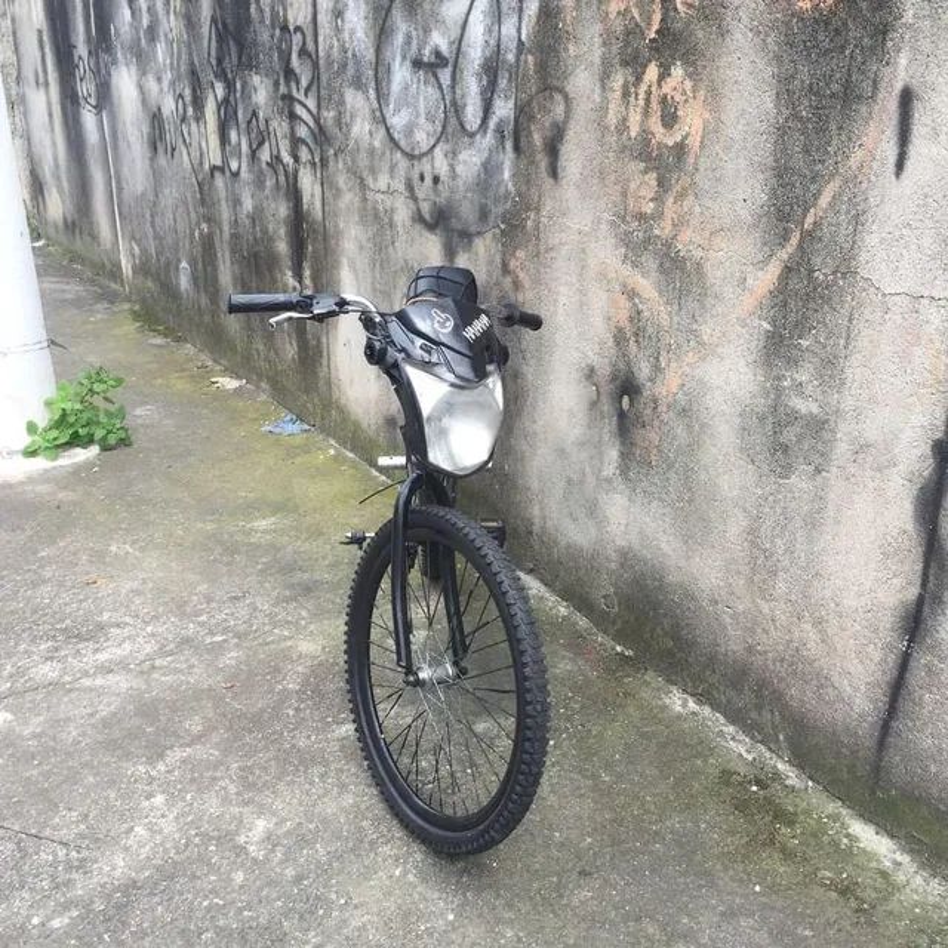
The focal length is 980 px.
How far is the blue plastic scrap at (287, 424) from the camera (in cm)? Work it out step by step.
Edges: (262, 430), (311, 427)
Physical size ≈ 25.4 cm
Size in pixels = √((311 - 262)² + (430 - 427)²) = 49 px
Depth = focal length · physical size / size in pixels = 980 · 25.4 / 49 = 508.0 cm
